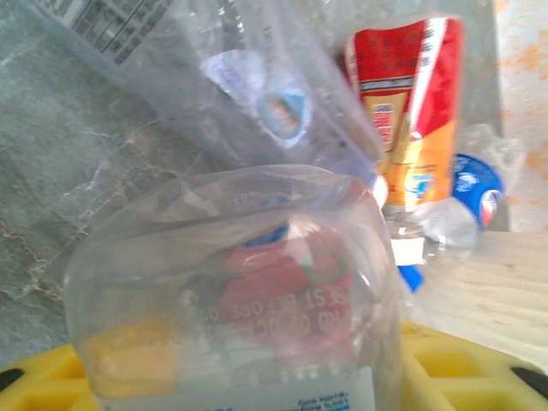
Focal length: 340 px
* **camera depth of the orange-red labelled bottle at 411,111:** 16.3 cm
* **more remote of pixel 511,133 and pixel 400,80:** pixel 511,133
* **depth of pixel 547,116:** 43.9 cm
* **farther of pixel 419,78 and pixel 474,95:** pixel 474,95
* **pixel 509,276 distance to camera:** 21.7 cm
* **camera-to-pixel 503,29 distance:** 41.7 cm
